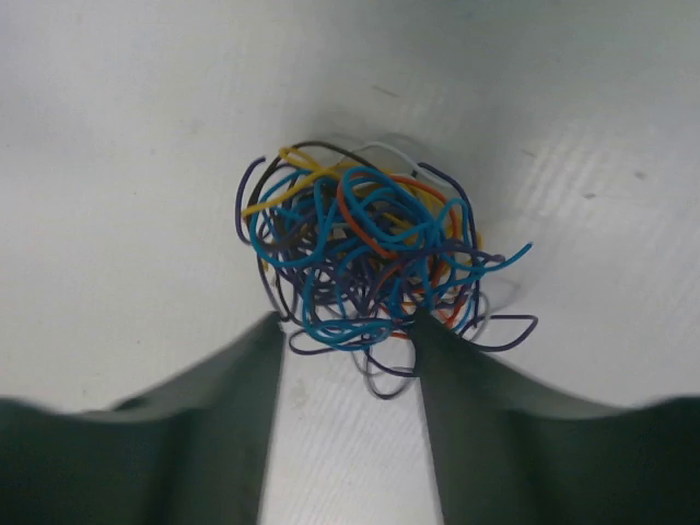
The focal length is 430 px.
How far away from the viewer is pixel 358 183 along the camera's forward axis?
0.148 metres

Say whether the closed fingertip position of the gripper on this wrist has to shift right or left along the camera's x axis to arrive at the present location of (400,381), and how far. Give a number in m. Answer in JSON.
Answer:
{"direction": "right", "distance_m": 0.025}

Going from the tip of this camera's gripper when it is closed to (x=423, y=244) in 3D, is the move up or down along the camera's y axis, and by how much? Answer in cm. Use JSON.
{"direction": "up", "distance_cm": 2.6}

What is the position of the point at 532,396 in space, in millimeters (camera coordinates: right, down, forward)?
(32, 22, 75)

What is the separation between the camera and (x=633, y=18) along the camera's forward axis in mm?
137

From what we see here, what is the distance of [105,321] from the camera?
0.243m

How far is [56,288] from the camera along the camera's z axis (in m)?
0.243

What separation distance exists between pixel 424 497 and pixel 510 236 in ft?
0.495

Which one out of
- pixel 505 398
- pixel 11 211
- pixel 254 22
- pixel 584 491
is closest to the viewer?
pixel 584 491

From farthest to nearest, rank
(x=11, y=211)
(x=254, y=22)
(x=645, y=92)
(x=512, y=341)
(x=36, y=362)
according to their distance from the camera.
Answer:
1. (x=36, y=362)
2. (x=11, y=211)
3. (x=512, y=341)
4. (x=254, y=22)
5. (x=645, y=92)

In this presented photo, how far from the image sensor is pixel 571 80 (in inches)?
5.78

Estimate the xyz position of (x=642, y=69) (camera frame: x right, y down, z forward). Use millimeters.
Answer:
(97, -66, 141)

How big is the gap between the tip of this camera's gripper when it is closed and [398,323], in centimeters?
2.0

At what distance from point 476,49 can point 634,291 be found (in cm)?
11.1

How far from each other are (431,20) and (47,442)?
0.164 metres

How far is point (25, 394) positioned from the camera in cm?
28.6

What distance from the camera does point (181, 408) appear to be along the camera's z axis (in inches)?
2.72

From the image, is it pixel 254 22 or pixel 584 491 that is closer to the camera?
pixel 584 491

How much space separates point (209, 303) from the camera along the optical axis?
0.721 ft

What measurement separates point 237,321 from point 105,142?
10.6cm

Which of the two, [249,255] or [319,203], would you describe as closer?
[319,203]

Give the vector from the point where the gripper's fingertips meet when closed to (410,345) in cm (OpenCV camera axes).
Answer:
(2.9, 1.8, 5.0)

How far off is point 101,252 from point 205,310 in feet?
0.213

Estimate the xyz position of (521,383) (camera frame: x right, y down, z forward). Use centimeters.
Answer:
(3.3, 2.3, 8.3)

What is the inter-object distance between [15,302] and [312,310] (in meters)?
0.212

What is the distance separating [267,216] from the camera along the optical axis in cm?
16.0
